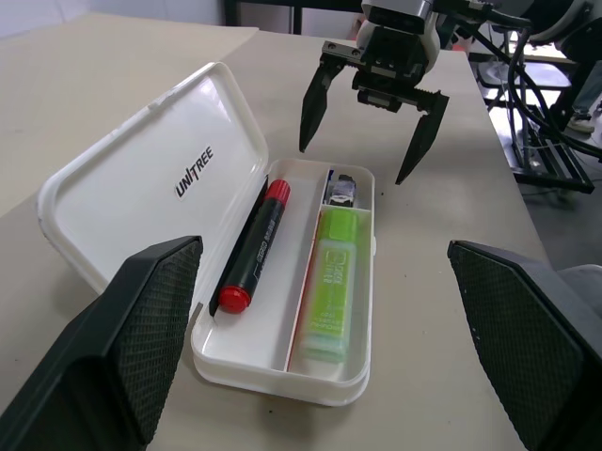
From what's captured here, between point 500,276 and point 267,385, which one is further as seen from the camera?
point 267,385

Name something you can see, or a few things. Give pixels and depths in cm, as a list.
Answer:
- light-green marker [331, 283]: 20.2 cm
- red marker [256, 246]: 21.9 cm

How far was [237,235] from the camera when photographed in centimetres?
23.4

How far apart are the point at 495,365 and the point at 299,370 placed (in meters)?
0.109

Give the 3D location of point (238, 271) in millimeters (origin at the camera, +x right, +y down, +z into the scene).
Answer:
(-34, 24, 202)

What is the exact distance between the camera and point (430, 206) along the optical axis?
28.0 centimetres

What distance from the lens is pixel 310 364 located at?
17.3cm

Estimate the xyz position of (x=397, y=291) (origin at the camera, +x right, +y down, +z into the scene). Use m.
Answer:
(0.055, 0.037, 0.210)

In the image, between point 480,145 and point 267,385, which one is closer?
point 267,385

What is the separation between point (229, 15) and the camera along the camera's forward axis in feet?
3.661

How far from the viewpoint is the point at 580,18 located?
12.07 inches

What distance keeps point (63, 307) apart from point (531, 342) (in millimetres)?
212

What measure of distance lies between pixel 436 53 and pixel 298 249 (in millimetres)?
172

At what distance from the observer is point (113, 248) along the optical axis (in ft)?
0.496

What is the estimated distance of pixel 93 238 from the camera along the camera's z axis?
5.67 inches

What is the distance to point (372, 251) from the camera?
8.79 inches

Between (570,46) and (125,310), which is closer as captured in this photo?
(125,310)

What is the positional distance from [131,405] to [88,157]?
0.115 m
